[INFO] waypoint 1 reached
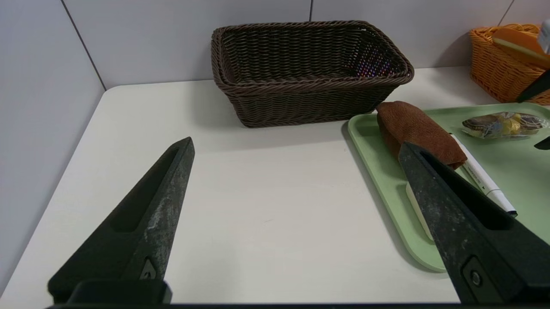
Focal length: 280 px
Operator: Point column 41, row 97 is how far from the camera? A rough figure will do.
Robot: 367 mm
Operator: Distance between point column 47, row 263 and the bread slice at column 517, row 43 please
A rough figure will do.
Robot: 740 mm
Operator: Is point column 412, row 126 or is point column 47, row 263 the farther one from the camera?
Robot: point column 412, row 126
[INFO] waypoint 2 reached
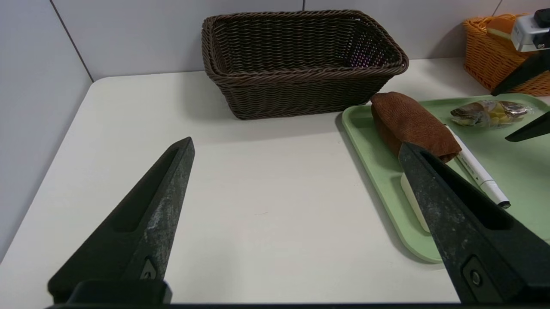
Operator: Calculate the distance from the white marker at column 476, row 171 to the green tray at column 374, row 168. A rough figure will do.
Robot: 135 mm
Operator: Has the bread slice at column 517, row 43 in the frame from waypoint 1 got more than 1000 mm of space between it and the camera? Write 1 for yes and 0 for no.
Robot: 0
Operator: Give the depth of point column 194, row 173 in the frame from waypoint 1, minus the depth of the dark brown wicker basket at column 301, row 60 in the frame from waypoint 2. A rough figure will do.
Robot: -154 mm
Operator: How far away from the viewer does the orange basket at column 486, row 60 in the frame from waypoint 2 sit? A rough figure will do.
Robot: 520 mm
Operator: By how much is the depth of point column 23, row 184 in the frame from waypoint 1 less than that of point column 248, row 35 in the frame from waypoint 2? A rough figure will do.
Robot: 174 mm
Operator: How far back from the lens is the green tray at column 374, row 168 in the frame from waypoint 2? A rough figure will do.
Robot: 386 mm
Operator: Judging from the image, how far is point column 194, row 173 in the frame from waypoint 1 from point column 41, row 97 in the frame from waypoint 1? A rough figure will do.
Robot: 226 mm
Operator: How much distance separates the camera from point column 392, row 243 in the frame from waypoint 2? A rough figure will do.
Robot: 313 mm
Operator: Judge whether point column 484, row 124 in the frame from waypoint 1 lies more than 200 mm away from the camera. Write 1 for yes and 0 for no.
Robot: 1
